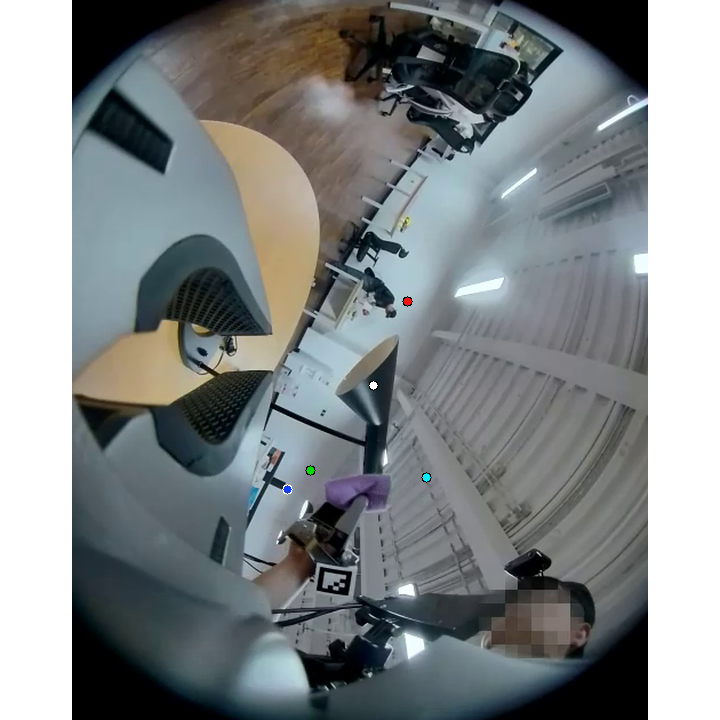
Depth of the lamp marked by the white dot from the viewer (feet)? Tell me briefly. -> The camera is 0.9 ft from the lamp marked by the white dot.
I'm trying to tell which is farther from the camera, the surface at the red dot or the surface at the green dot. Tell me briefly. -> The surface at the green dot, by depth.
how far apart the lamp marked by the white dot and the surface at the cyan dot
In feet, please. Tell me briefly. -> The distance is about 9.2 ft.
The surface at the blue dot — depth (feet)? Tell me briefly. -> 15.4 ft or so.
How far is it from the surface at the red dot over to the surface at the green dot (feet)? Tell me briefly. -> ~17.5 ft
